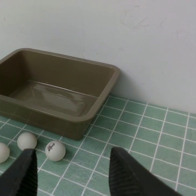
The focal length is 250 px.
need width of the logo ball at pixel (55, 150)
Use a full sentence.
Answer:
A gripper closing on the logo ball at pixel (55, 150) needs an opening of about 1.6 in.
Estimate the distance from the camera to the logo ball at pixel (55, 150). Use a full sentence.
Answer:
The picture puts the logo ball at pixel (55, 150) at a depth of 18.8 in.
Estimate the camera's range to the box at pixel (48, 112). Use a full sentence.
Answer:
From the viewpoint of this photo, the box at pixel (48, 112) is 19.0 in away.
